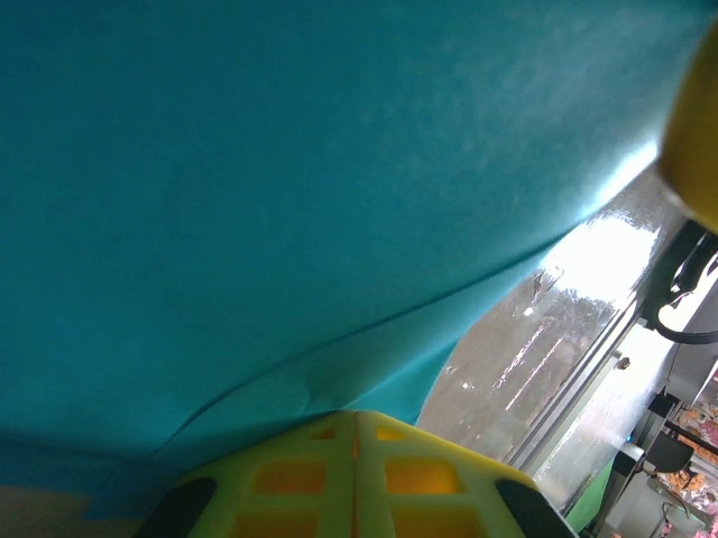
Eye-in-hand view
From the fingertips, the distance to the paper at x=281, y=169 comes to 6.1cm.
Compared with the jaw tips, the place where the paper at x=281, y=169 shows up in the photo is higher.
